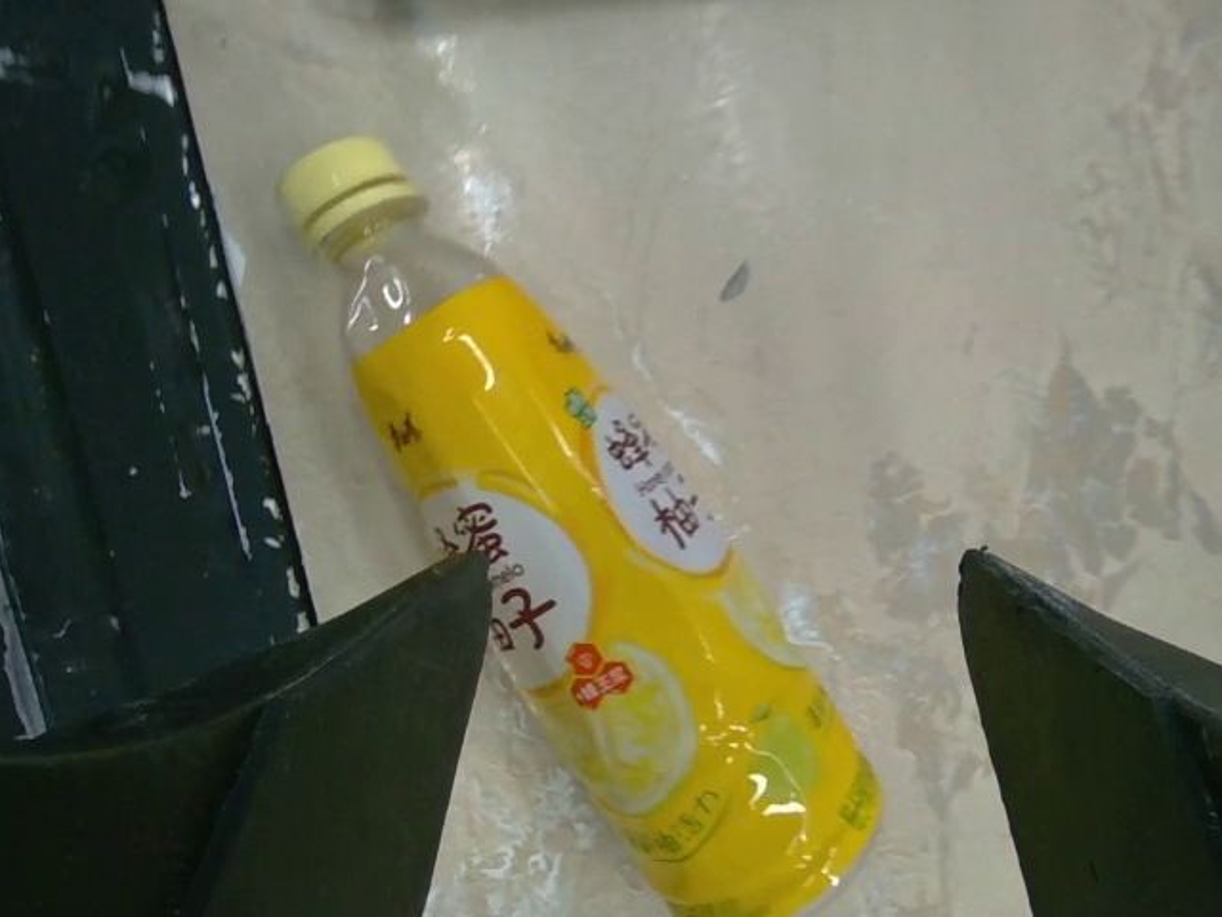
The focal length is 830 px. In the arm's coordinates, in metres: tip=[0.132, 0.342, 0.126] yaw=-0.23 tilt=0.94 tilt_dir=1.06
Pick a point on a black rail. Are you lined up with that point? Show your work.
Black rail: at (79, 383)
Spot straight below the gripper: (648, 596)
Gap right in the picture ≈ -0.130 m
Gap up in the picture ≈ 0.052 m
Picture right, in the arm's axes = (cos(yaw), sin(yaw)) = (cos(-0.23), sin(-0.23)) = (0.974, -0.228)
Picture up, in the arm's axes = (-sin(yaw), cos(yaw)) = (0.228, 0.974)
Move = gap right × picture right + gap up × picture up = -0.130 × (0.974, -0.228) + 0.052 × (0.228, 0.974) = (-0.115, 0.080) m
Goal = tip + move = (0.132, 0.342) + (-0.115, 0.080) = (0.017, 0.422) m
Distance to move = √((-0.115)² + 0.080²) = 0.140 m
Lined up (within 0.02 m)? 0.140 ≥ 0.02, so no
